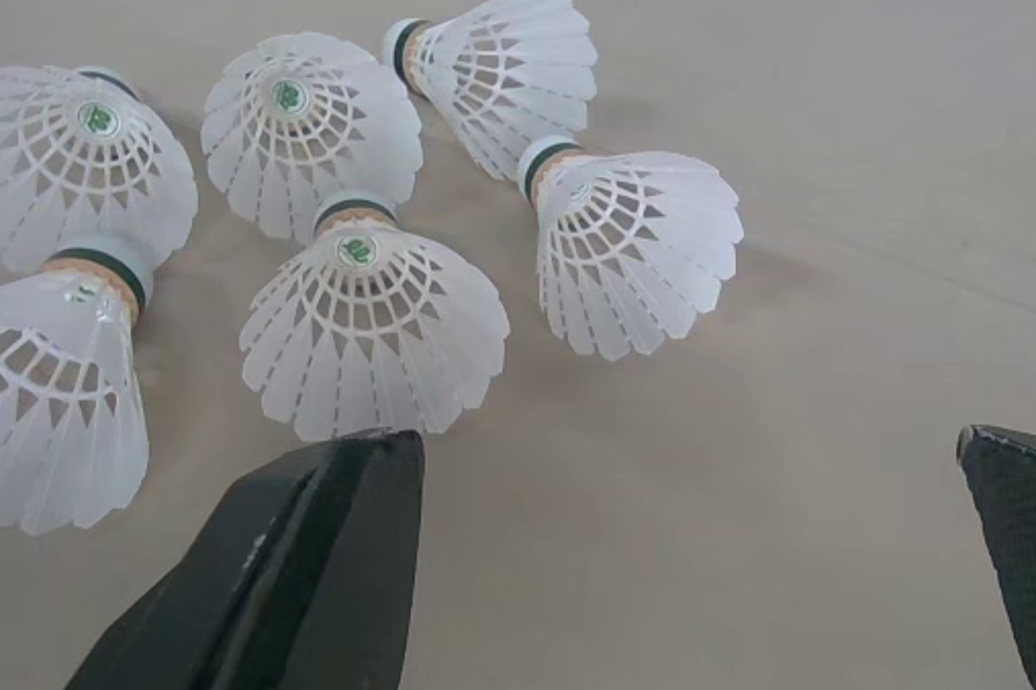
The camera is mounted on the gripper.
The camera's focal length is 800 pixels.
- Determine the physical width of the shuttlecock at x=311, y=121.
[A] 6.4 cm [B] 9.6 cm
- [A] 6.4 cm
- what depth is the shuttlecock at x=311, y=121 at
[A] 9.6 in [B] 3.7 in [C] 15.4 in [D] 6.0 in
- [A] 9.6 in
